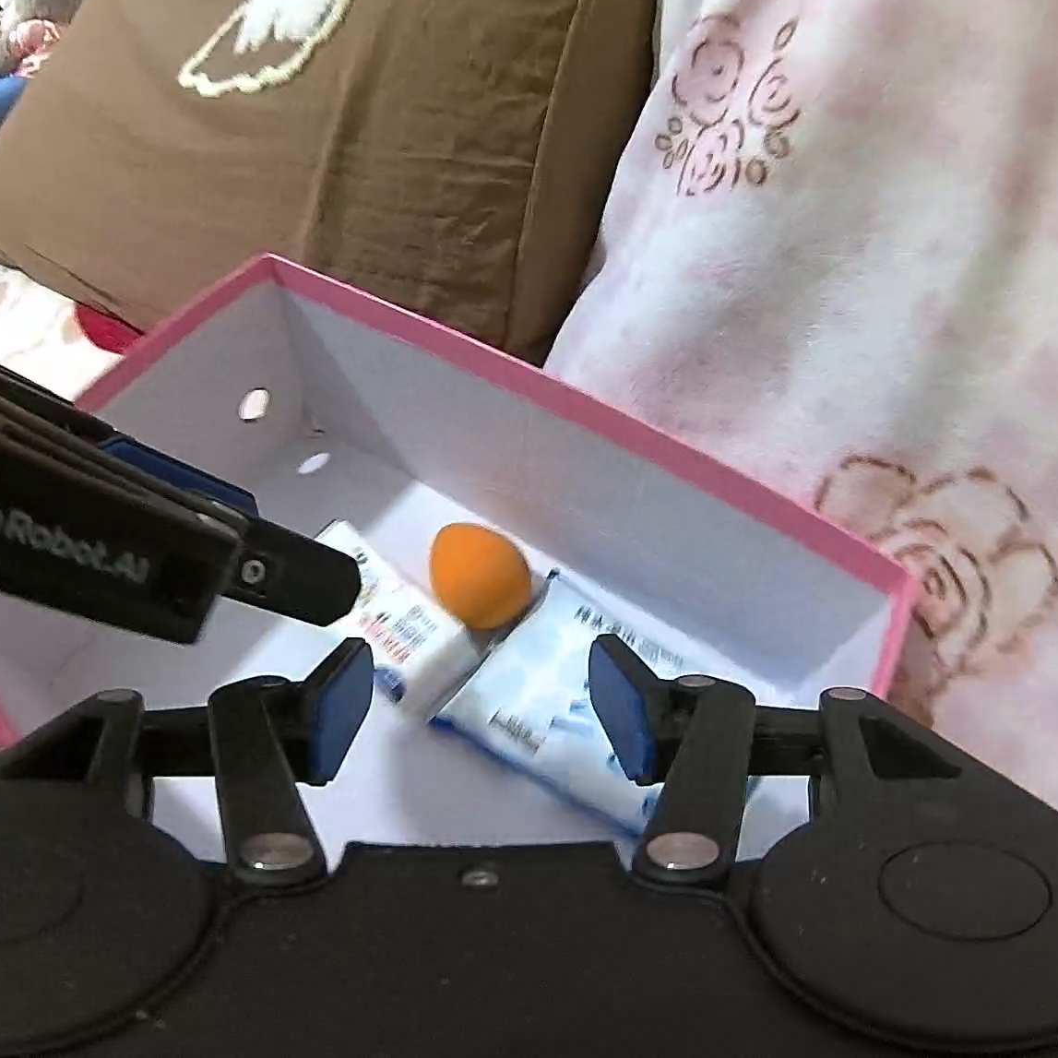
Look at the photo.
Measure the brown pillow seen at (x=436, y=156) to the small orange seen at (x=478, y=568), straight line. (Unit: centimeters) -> Around 17.4 cm.
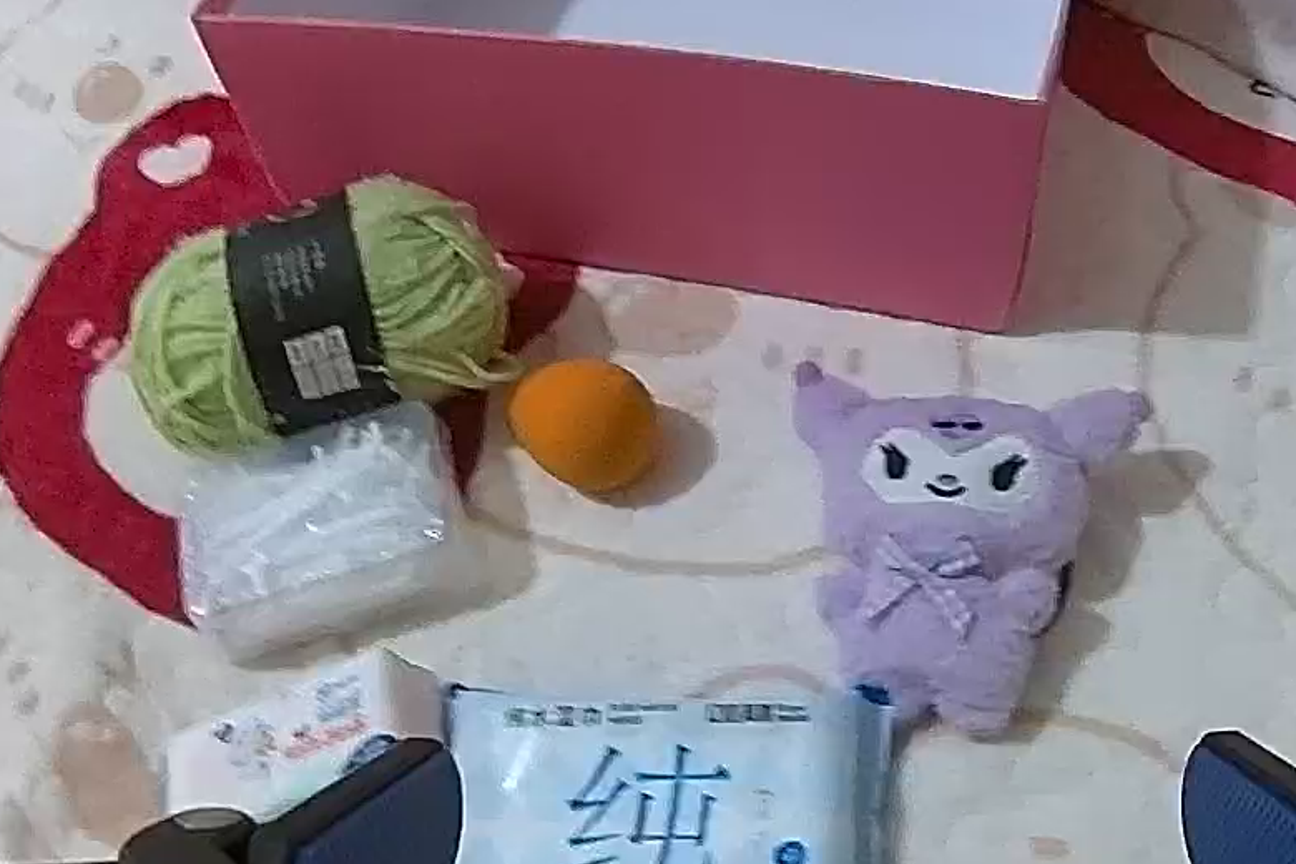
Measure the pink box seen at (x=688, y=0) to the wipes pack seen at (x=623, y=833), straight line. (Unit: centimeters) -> Around 36.0 cm.
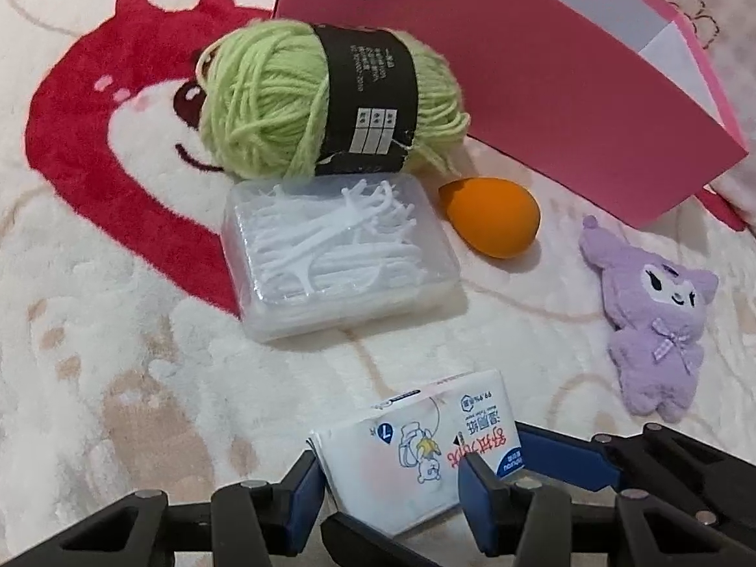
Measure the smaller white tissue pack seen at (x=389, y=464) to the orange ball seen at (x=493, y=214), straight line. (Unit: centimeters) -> Around 13.7 cm.
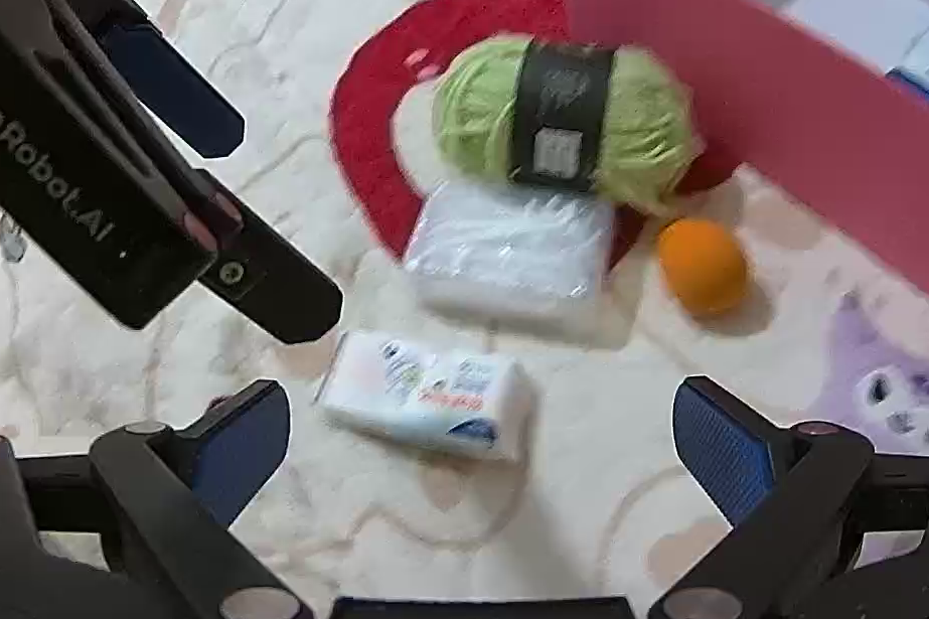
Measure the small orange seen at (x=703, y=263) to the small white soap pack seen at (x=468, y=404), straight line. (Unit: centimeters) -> Around 11.9 cm.
